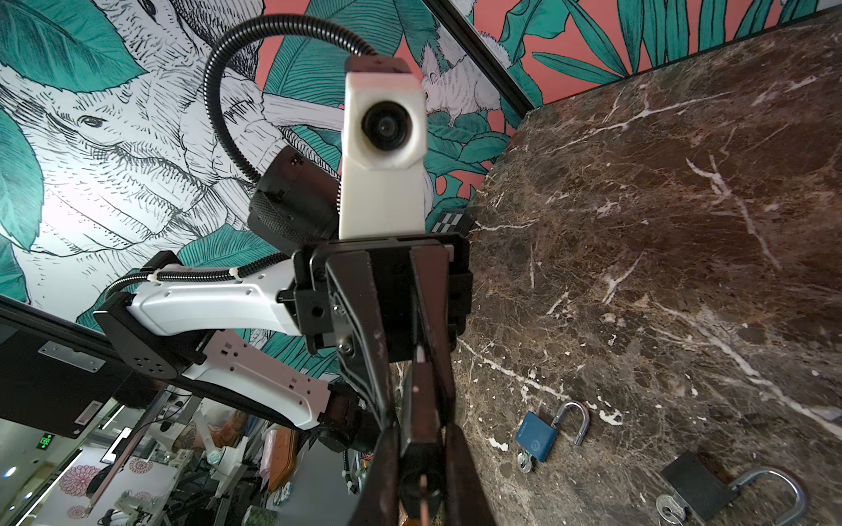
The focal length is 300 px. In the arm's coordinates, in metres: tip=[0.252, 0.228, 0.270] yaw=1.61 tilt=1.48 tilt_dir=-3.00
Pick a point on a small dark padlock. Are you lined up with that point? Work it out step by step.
Small dark padlock: pixel (419, 456)
Spot straight below the gripper: (414, 441)
Gap right in the picture ≈ 0.015 m
Gap up in the picture ≈ -0.013 m
Picture right, in the arm's axes = (cos(yaw), sin(yaw)) = (cos(1.61), sin(1.61)) = (-0.039, 0.999)
Picture up, in the arm's axes = (-sin(yaw), cos(yaw)) = (-0.999, -0.039)
Move = gap right × picture right + gap up × picture up = 0.015 × (-0.039, 0.999) + (-0.013) × (-0.999, -0.039) = (0.012, 0.015) m
Goal = tip + move = (0.252, 0.228) + (0.012, 0.015) = (0.264, 0.243) m
Length of the move = √(0.012² + 0.015²) = 0.019 m
Lined up (within 0.02 m)? 0.019 < 0.02, so yes
